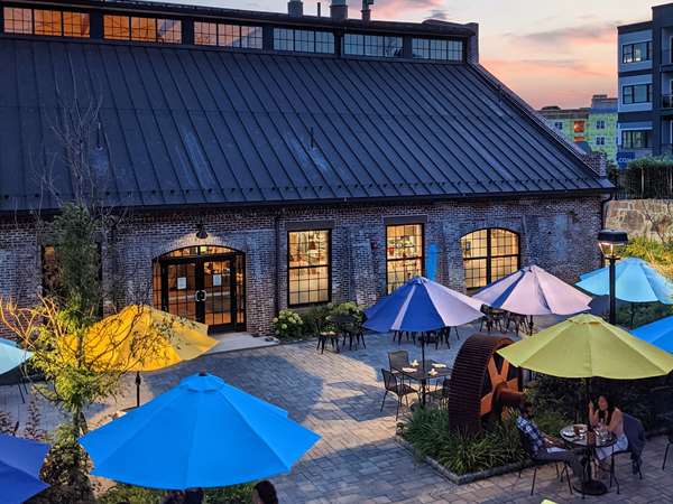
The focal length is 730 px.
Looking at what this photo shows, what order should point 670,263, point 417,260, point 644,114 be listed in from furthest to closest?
point 644,114
point 417,260
point 670,263

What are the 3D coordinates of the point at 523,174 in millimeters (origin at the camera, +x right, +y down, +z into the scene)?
(6426, -2682, 25078)

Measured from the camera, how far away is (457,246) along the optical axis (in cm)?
2366

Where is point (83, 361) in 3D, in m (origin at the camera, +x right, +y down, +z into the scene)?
(-3.23, 1.40, 9.30)

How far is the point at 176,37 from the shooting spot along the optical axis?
26141mm

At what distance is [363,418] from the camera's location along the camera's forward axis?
13.7 metres

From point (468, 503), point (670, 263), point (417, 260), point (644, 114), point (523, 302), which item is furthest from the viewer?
point (644, 114)

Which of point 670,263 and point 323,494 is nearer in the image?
point 323,494

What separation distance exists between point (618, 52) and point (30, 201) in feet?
192

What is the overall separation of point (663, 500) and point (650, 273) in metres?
7.84

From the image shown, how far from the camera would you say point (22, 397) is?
15.6m

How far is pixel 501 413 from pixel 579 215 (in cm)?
1543

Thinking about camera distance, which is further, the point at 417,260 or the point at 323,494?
the point at 417,260

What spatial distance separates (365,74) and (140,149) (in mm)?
10914

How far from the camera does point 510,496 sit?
33.7 feet

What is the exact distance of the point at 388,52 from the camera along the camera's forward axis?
3005 cm

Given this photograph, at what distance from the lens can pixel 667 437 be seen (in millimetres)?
12438

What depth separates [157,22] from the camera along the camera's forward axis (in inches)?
1016

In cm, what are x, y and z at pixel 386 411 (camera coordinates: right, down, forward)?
(96, 308, 1405)

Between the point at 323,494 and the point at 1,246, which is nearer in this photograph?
the point at 323,494

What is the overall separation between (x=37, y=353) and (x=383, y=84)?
21.1 metres

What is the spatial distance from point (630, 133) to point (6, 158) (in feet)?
180

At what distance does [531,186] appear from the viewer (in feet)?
80.6
